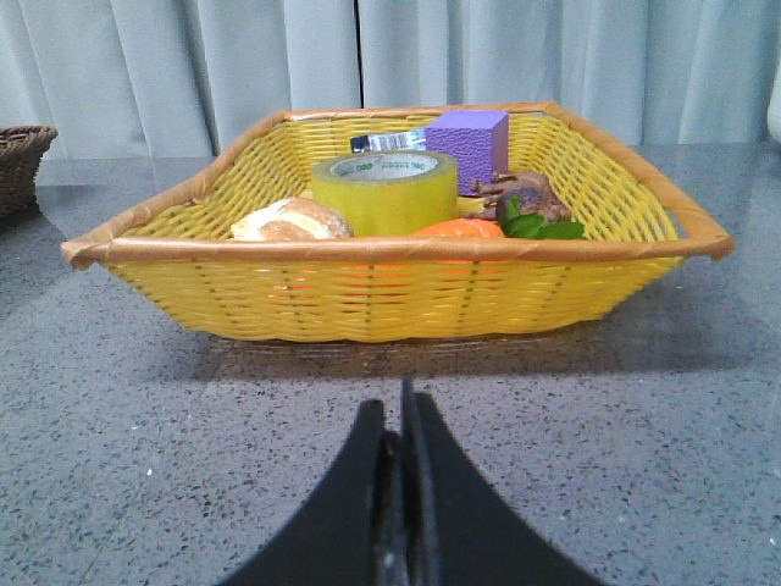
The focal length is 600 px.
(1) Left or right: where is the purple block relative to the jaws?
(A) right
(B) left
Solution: A
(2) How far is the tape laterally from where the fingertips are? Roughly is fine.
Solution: Left by 6 millimetres.
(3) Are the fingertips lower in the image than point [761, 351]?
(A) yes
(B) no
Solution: A
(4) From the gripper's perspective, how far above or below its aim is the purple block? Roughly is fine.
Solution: Up by 3 millimetres.
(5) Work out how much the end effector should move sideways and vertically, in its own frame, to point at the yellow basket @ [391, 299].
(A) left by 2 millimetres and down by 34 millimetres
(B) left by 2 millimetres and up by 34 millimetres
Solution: A
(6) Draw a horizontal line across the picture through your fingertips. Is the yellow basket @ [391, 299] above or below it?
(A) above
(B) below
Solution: A
